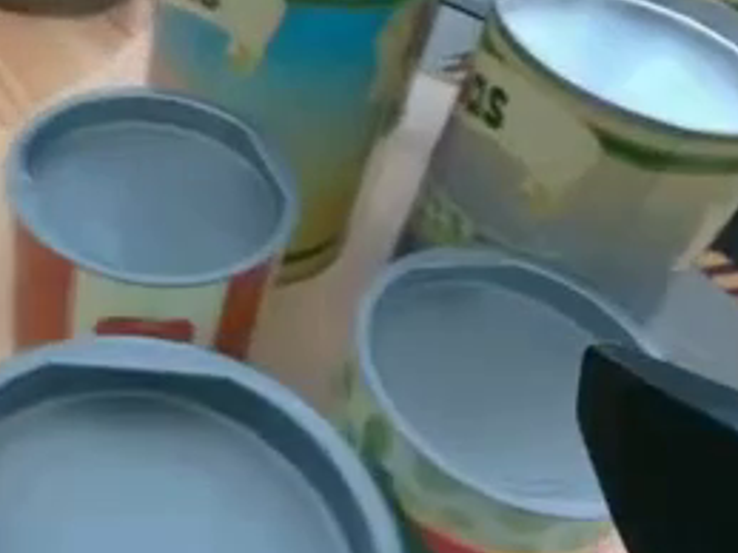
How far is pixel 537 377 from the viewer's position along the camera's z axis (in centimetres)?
19.6

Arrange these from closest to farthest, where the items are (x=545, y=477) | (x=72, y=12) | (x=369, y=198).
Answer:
(x=545, y=477), (x=369, y=198), (x=72, y=12)

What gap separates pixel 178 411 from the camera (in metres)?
0.14

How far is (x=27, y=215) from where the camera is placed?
178 mm

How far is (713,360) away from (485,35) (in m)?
1.82

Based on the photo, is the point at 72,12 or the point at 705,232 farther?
the point at 72,12

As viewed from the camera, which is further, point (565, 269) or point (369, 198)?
point (369, 198)

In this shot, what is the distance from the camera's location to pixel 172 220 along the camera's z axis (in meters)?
0.20

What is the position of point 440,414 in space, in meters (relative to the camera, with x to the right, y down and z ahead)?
(0.012, 0.026, 0.181)

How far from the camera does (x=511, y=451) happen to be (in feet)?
0.59

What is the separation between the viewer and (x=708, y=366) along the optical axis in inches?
74.42

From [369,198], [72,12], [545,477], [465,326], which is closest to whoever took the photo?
[545,477]

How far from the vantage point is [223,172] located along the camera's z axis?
0.21m

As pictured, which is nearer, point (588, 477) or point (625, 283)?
point (588, 477)

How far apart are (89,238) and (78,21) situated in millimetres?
461

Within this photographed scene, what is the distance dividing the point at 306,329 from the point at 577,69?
0.10 meters

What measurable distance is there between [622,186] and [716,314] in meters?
1.92

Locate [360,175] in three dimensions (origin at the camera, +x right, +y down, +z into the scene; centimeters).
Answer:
(-0.3, -2.8, 25.5)

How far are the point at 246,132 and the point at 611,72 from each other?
80 mm

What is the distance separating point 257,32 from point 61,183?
56 millimetres

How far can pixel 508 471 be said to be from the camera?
176 millimetres

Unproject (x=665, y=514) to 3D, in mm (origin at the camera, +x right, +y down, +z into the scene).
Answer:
(28, 23, 99)

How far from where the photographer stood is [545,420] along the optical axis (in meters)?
0.19
